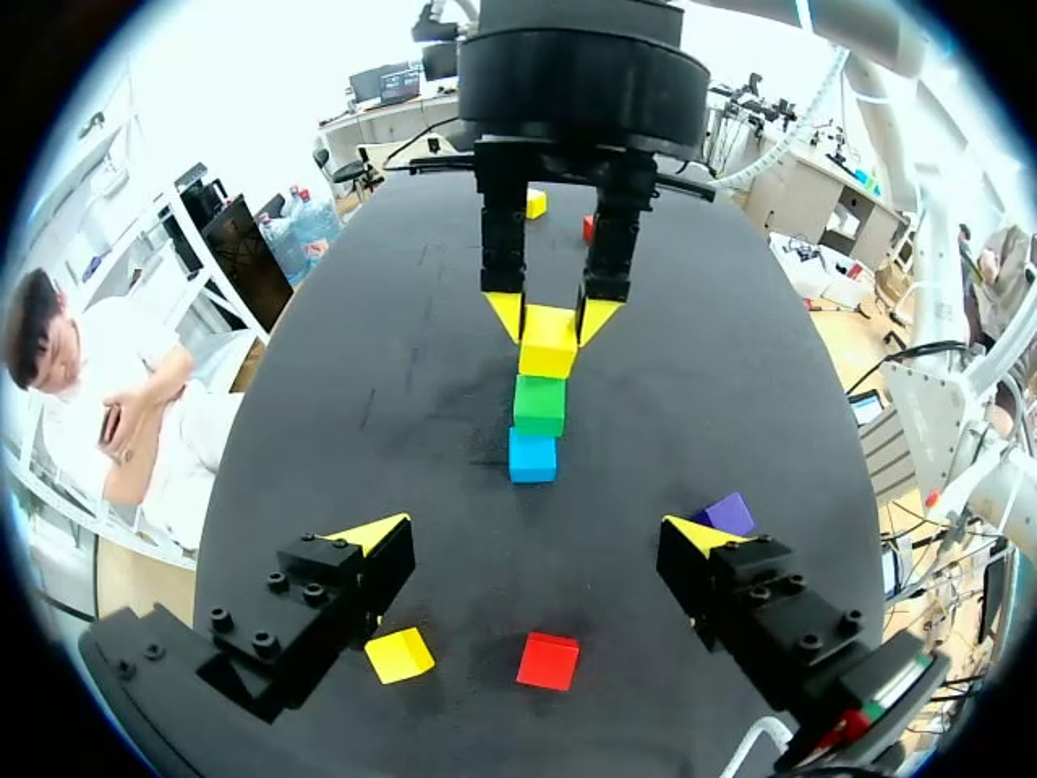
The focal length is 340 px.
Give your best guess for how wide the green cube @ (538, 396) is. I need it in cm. 3.0 cm.
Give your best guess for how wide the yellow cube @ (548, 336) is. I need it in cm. 2.9 cm.
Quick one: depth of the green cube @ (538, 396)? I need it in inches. 8.2 in.
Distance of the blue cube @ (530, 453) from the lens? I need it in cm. 21.8 cm.
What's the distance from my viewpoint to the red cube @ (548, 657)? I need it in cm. 15.2 cm.
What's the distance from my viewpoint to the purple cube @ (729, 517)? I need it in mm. 189 mm.
